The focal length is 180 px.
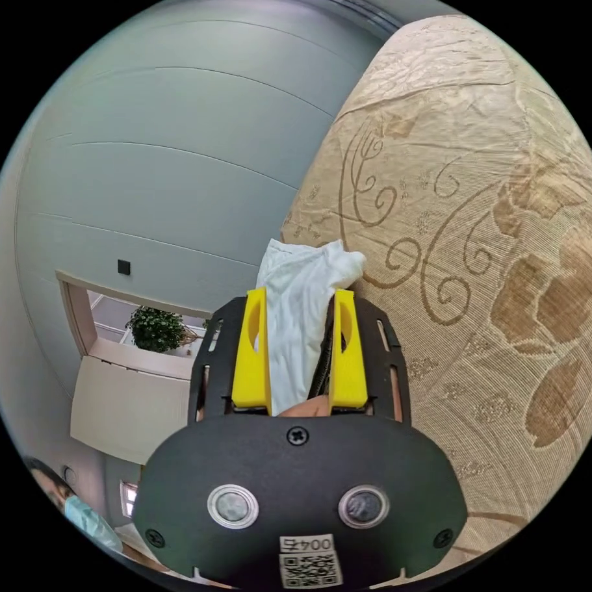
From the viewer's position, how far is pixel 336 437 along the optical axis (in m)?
0.045

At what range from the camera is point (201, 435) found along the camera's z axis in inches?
1.72

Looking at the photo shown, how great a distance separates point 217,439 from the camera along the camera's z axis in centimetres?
4.3

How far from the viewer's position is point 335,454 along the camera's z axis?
0.133 feet

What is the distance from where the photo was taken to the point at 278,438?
0.045 meters
